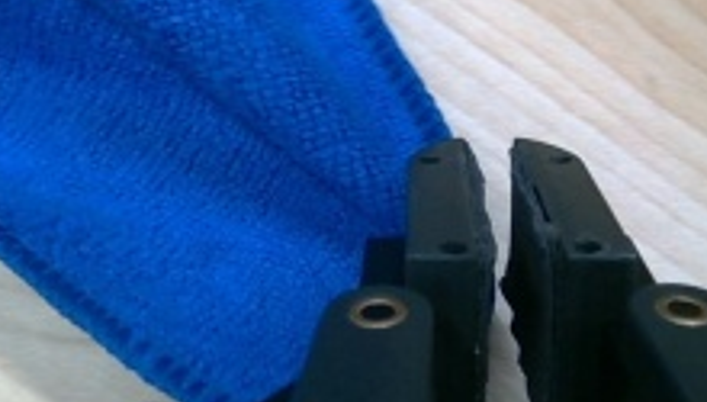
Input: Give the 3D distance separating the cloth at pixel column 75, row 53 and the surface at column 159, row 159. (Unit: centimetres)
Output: Around 2.0 centimetres
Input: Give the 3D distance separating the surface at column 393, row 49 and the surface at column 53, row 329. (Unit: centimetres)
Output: Around 6.5 centimetres
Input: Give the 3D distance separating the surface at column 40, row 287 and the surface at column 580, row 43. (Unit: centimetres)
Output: Around 10.6 centimetres
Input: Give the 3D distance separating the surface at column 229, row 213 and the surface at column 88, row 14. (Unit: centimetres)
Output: Around 3.6 centimetres
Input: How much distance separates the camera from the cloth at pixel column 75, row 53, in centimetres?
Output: Around 10.3 centimetres
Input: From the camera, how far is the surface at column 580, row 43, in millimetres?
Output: Around 139 millimetres
